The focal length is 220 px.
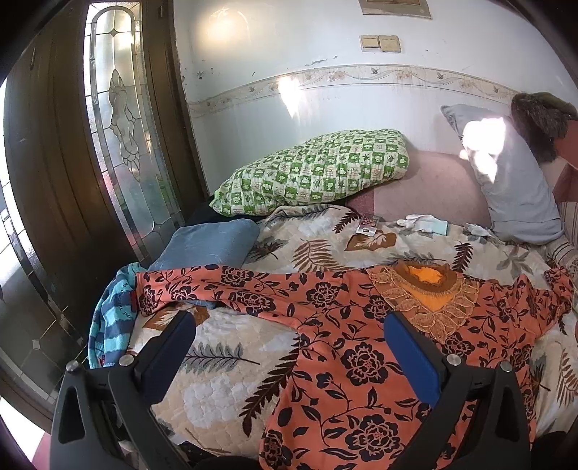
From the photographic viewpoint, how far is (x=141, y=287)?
1.543 feet

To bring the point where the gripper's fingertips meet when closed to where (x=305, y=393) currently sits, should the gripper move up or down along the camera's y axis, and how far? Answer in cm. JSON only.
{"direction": "down", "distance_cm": 17.8}

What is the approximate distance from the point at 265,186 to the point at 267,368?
537 mm

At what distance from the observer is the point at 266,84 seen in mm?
882

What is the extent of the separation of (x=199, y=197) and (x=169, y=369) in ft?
4.302

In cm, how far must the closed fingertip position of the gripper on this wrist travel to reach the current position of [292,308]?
28.2

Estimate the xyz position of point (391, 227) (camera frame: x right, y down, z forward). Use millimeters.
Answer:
(333, -71, 663)

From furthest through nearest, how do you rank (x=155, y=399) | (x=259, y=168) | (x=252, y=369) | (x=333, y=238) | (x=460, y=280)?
(x=259, y=168) > (x=333, y=238) > (x=460, y=280) > (x=252, y=369) > (x=155, y=399)

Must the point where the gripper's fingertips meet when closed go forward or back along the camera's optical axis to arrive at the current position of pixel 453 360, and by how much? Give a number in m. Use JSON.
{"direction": "back", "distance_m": 0.070}

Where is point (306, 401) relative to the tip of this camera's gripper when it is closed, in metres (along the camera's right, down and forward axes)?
(0.026, 0.185, 0.137)

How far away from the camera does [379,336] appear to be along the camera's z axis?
0.339 metres

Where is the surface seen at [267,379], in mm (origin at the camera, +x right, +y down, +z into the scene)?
(-33, 209, 313)

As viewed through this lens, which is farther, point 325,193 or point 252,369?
point 325,193

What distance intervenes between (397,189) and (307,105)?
1.951 feet

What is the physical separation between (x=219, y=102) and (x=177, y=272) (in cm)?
103.1

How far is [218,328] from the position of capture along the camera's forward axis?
0.414 m

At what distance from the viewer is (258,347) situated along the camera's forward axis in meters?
0.364

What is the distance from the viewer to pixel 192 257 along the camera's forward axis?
0.545m

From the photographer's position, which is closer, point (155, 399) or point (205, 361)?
point (155, 399)

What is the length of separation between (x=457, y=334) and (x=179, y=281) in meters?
0.586

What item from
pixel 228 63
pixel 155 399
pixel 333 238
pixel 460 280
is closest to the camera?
pixel 155 399

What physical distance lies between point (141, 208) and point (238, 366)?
0.923m

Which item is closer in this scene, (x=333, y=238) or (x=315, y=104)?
(x=333, y=238)

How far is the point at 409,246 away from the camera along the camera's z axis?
55.1cm

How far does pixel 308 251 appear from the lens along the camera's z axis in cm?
60.4

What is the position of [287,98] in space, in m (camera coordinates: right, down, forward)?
(-0.007, -0.728, 0.896)

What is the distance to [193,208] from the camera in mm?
1212
